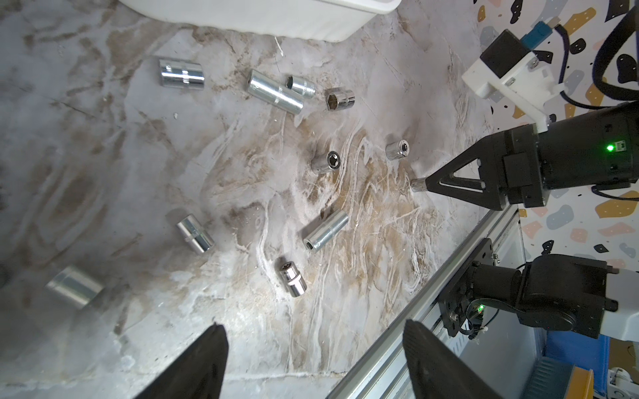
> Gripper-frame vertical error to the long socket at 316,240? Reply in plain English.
For the arm to point straight at the long socket at 316,240, its up/down shift in the gripper's frame is 28mm down.
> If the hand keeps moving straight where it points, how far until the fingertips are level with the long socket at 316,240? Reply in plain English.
Close to 105mm.
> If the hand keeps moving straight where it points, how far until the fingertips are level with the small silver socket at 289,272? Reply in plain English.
Close to 83mm.
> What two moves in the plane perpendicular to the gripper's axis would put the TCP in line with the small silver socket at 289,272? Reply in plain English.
Aligning the claw with the small silver socket at 289,272 in the gripper's frame takes 22mm left and 43mm down.
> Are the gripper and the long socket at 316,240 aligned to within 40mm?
Yes.
